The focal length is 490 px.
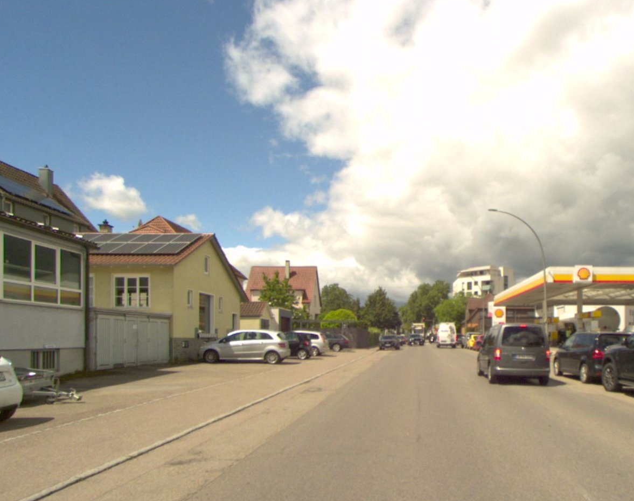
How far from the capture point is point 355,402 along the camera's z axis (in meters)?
11.6

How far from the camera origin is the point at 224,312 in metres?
29.0

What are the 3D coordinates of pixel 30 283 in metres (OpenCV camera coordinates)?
(-7.96, 1.13, 15.94)

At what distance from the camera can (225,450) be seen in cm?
718

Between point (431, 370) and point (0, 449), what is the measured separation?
53.3ft

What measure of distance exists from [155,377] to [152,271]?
281 inches

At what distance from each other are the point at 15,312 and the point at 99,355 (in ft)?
11.6

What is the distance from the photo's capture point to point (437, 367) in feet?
72.6

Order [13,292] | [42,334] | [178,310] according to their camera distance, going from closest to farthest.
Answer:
[42,334]
[13,292]
[178,310]

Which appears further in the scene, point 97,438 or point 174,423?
point 174,423

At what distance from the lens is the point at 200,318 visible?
2570cm

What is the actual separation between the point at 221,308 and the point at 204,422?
1969 cm

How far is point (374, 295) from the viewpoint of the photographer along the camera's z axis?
7909cm

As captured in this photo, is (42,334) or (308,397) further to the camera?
(42,334)

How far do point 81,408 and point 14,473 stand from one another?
201 inches

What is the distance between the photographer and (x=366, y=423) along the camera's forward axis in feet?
28.7

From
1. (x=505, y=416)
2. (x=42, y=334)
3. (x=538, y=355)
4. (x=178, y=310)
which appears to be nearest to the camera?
(x=505, y=416)

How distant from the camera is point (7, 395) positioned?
873cm

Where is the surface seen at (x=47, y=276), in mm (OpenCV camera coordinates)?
(-8270, 1028, 17538)

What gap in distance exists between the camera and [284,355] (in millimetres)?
22936

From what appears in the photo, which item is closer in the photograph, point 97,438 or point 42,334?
point 97,438

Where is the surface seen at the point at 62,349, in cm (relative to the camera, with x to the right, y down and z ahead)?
(-774, 327, 1683)

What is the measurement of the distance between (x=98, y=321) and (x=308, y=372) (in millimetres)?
7645
